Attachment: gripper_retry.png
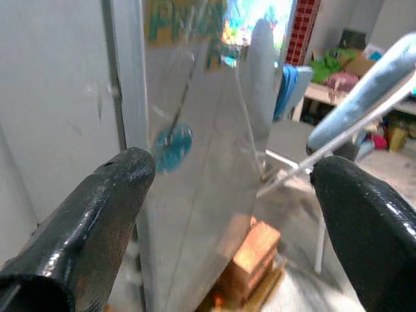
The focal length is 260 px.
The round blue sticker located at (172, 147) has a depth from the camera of 0.347 m.
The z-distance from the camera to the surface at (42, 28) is 0.300 m.
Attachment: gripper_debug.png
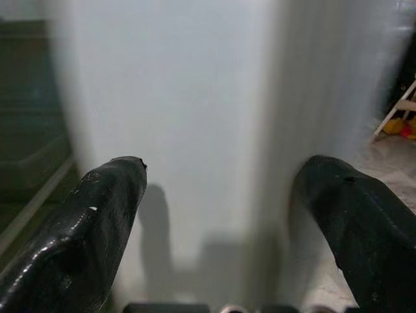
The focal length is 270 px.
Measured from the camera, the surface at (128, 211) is 0.081 m away.
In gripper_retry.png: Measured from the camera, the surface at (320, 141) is 0.943 m away.
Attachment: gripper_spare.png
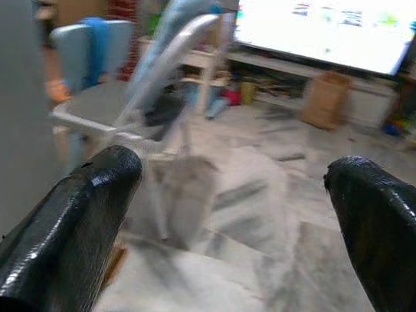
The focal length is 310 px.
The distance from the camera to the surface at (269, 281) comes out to 1.072 m.
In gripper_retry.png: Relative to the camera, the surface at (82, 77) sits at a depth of 0.288 m.
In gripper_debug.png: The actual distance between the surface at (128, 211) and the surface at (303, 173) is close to 0.067 m.
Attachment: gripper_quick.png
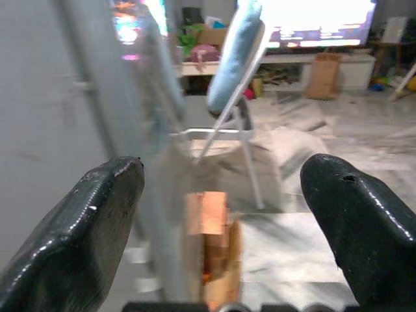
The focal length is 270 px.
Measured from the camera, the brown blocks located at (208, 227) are 0.889 m away.
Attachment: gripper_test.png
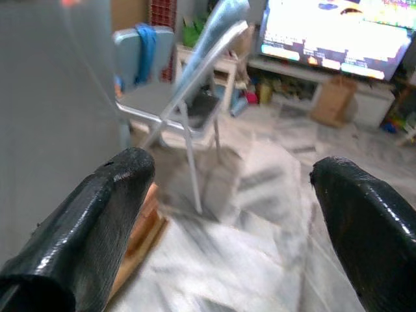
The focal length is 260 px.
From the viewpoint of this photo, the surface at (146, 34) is 1.136 m away.
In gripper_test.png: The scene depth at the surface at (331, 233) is 0.091 m.
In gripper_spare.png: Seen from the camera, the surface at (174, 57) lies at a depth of 0.857 m.
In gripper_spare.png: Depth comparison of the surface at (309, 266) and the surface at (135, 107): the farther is the surface at (309, 266).
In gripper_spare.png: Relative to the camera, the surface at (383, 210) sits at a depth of 0.074 m.
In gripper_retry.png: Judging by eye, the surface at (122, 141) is 0.318 m from the camera.
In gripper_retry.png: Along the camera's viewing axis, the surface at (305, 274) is 1.015 m out.
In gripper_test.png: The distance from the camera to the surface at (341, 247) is 0.083 m.
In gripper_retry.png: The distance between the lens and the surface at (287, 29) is 0.608 m.
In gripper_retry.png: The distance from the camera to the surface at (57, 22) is 0.273 m.
